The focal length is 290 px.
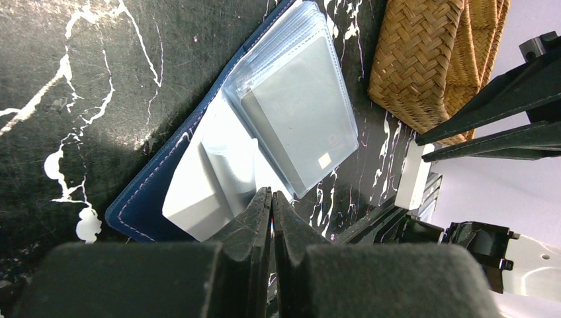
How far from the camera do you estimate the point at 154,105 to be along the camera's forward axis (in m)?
0.117

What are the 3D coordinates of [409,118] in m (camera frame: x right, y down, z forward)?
(0.146, -0.047, 0.309)

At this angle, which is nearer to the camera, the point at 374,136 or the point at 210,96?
the point at 210,96

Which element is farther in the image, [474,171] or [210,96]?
[474,171]

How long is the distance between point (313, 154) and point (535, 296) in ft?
1.206

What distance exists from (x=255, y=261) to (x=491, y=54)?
1.916ft

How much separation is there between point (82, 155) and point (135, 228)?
33mm

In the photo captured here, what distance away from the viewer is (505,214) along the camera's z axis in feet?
2.001

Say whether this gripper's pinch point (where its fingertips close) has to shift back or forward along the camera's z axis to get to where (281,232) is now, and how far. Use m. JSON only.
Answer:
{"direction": "back", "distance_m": 0.060}

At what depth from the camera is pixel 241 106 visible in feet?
0.443

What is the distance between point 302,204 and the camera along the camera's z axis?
22.5 centimetres

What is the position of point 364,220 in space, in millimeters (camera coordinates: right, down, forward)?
(108, 71, 348)

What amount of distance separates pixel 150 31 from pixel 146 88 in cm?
2.2

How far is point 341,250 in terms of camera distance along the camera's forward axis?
3.4cm

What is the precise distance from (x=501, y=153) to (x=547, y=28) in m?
0.572

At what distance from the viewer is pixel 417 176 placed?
16.49 inches

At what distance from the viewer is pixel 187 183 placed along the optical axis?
0.395ft

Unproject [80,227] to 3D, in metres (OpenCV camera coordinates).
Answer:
(-0.072, 0.024, 0.105)

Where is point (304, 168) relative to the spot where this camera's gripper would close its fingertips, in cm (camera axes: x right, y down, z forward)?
(2.1, -1.3, 3.0)

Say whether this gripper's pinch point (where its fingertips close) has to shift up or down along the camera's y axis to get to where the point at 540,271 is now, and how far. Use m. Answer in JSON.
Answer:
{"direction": "down", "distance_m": 0.111}

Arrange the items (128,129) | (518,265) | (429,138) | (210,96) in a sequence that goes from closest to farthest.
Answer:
1. (128,129)
2. (210,96)
3. (429,138)
4. (518,265)

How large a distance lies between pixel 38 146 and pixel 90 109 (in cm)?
2.0

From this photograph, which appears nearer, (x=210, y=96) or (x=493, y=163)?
(x=210, y=96)

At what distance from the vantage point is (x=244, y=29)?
0.143 m

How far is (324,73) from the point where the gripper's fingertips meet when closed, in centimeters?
7.0

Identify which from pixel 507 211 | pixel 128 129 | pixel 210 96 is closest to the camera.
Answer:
pixel 128 129

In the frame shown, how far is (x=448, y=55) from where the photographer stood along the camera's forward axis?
0.219 meters
